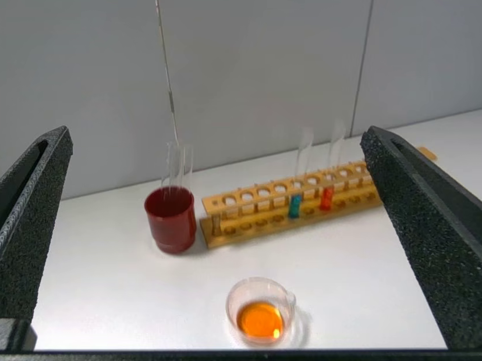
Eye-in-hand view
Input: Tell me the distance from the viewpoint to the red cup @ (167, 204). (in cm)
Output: 64.1 centimeters from the camera.
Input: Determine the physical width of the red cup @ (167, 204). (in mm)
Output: Just about 71 millimeters.
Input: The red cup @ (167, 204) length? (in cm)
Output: 10.9 centimeters end to end.
